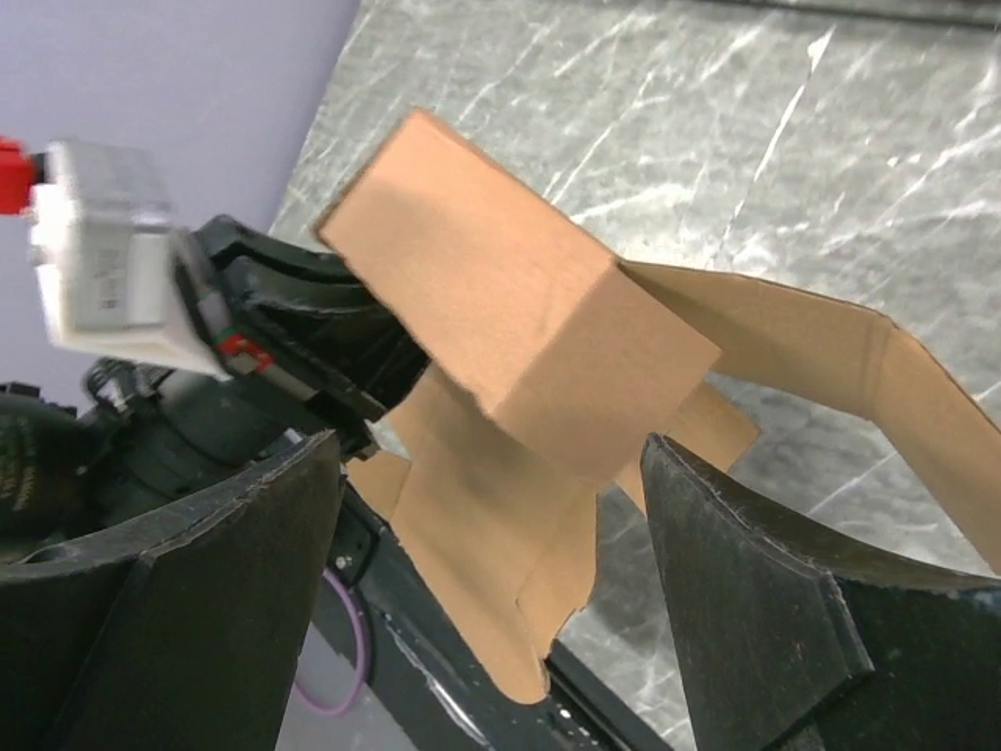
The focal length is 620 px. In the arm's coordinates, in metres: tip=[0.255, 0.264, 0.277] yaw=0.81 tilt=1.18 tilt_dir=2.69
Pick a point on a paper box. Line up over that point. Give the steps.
Paper box: pixel (571, 351)
Going straight down, the gripper lands at: (563, 455)
Offset right in the picture ~ 0.008 m
Offset up in the picture ~ 0.027 m
Picture right, in the arm's axes = (cos(yaw), sin(yaw)) = (cos(0.81), sin(0.81)) = (0.689, 0.724)
Picture up, in the arm's axes = (-sin(yaw), cos(yaw)) = (-0.724, 0.689)
Move = offset right * picture right + offset up * picture up = 0.008 * (0.689, 0.724) + 0.027 * (-0.724, 0.689) = (-0.014, 0.024) m
New position = tip + move = (0.255, 0.264) + (-0.014, 0.024) = (0.241, 0.288) m
Distance to move = sqrt((-0.014)**2 + 0.024**2) = 0.028 m
Lined up before moving (within 0.02 m)? 0.028 >= 0.02, so no
